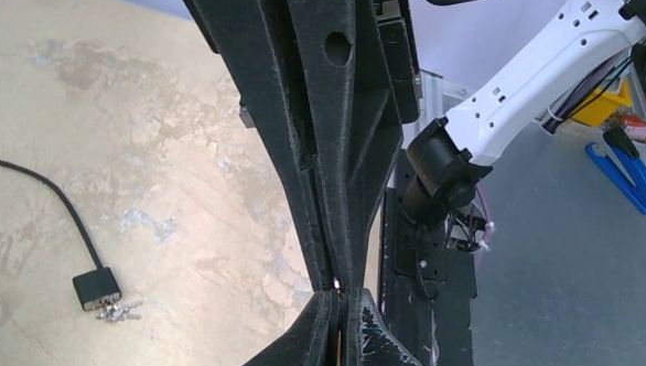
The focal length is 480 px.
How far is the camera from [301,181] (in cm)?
15.3

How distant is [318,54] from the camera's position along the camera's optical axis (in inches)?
5.75

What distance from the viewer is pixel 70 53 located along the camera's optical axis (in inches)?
25.35

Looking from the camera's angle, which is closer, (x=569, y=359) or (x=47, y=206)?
(x=47, y=206)

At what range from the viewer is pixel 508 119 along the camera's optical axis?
18.00 inches

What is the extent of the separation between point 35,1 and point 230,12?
2.184 feet

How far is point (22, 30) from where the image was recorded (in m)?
0.645

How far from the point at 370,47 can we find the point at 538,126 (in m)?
0.744

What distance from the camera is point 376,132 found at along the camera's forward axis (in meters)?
0.188

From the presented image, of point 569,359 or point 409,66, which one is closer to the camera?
point 409,66

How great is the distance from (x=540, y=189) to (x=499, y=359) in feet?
1.016

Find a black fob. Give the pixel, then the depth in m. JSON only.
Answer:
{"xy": [97, 287], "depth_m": 0.456}

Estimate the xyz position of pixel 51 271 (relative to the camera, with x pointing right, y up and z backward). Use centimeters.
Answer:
(-25.9, -8.6, -47.3)

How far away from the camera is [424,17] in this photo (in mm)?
739

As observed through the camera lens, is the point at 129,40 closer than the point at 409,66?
No

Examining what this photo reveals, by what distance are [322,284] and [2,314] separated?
0.412m

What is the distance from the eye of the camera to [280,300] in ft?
1.680

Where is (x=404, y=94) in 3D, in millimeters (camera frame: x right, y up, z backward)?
(33, 35, -190)
